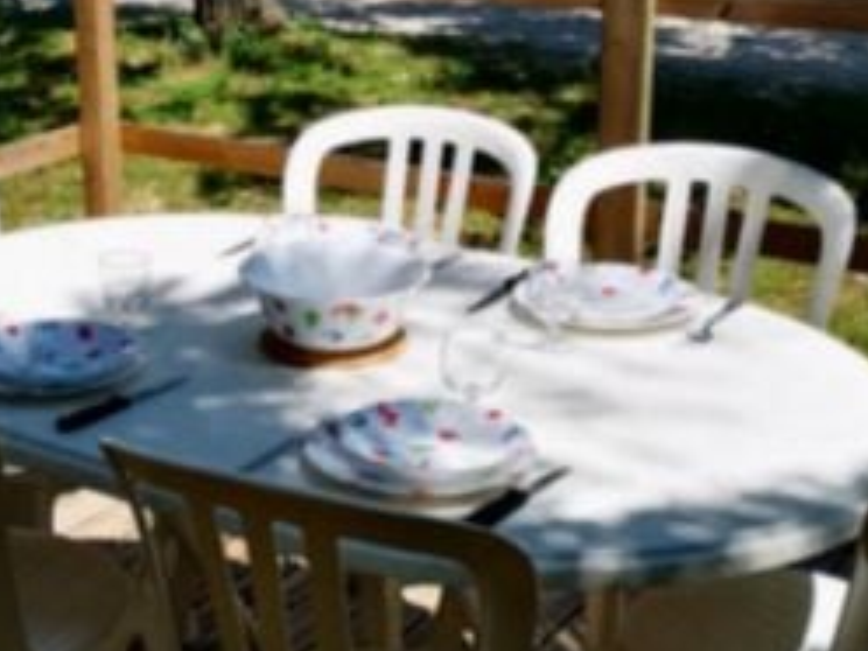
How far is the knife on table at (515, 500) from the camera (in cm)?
185.6
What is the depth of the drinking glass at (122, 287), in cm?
245.5
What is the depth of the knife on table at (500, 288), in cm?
254.5
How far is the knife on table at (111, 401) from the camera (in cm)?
215.4
